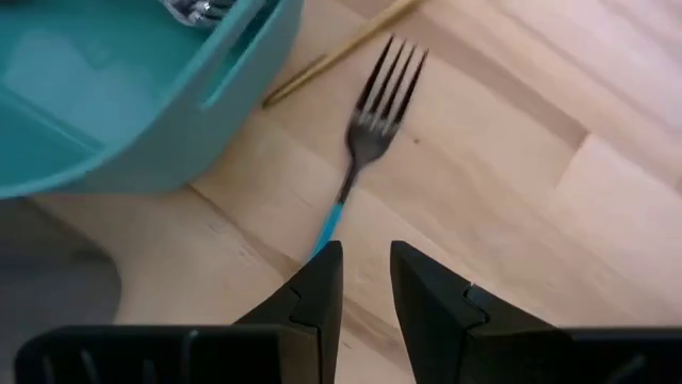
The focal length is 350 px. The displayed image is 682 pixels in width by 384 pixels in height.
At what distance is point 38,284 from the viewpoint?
148 mm

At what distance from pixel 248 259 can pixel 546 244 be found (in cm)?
13.9

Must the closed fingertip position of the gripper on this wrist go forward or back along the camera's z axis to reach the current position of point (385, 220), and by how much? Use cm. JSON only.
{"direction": "forward", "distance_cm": 5.0}

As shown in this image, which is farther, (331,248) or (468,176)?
(468,176)

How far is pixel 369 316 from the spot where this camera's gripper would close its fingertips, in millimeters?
57

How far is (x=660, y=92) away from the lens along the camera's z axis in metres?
0.17

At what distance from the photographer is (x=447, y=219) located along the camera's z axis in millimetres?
161

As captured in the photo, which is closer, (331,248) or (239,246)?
(331,248)

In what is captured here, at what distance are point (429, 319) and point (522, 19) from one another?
0.563 feet

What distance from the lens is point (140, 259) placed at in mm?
152

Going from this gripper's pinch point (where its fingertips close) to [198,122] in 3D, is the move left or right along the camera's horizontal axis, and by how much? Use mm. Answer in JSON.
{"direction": "left", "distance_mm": 53}

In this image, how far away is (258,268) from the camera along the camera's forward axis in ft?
0.51

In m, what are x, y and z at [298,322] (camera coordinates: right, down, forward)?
(-0.007, 0.022, 0.058)

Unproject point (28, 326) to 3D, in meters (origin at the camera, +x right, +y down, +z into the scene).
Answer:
(-0.132, 0.056, 0.145)

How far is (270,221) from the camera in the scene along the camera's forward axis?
15.8 centimetres

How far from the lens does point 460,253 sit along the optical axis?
159 millimetres

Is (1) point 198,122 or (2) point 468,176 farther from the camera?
(2) point 468,176

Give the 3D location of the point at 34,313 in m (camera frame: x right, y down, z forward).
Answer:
(-0.130, 0.051, 0.146)

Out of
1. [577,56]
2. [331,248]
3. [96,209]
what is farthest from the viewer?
[577,56]

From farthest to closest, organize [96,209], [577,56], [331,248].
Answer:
[577,56] > [96,209] > [331,248]

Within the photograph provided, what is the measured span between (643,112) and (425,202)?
0.12 meters

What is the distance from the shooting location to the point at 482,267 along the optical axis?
0.16 metres

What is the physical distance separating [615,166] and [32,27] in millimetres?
285

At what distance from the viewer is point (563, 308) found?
158 millimetres

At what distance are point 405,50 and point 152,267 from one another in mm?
156

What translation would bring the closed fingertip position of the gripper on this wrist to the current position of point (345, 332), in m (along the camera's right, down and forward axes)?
(-0.007, 0.042, 0.043)

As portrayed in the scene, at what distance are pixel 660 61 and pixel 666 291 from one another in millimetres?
116
